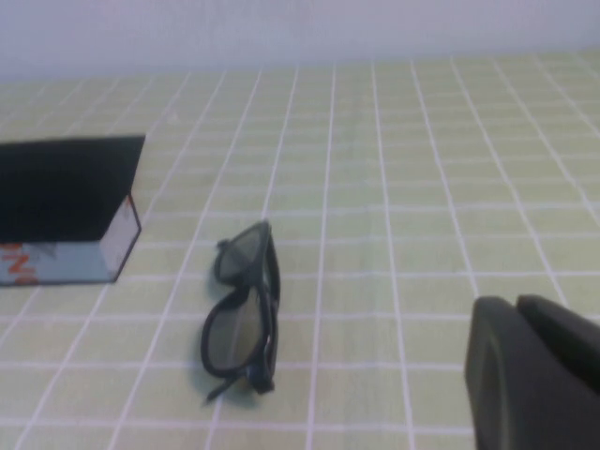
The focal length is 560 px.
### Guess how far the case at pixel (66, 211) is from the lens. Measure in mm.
Looks like 390 mm.

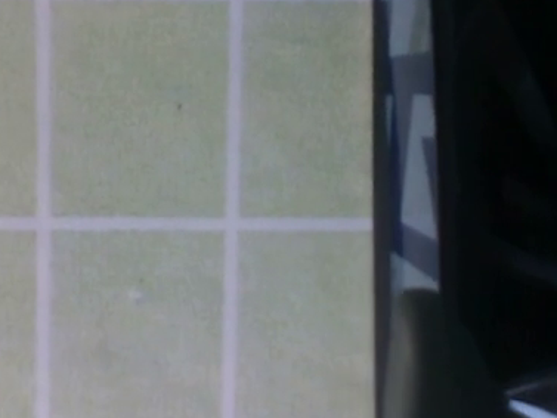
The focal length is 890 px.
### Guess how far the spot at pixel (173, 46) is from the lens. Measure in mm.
Looks like 182 mm.

